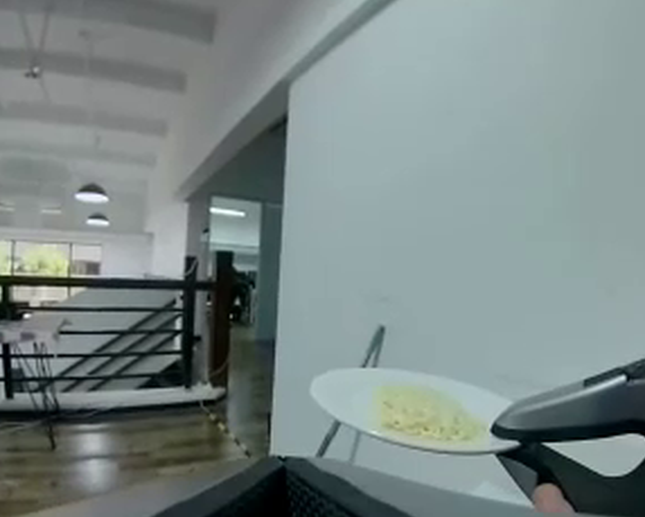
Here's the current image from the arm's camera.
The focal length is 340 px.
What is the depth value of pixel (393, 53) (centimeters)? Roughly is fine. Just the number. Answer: 115
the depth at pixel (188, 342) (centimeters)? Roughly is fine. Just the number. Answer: 285
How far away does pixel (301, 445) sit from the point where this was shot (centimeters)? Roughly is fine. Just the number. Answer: 139
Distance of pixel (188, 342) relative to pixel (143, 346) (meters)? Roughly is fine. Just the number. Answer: 0.55
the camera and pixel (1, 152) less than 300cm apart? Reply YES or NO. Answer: NO
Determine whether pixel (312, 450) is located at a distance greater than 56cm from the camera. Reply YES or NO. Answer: YES
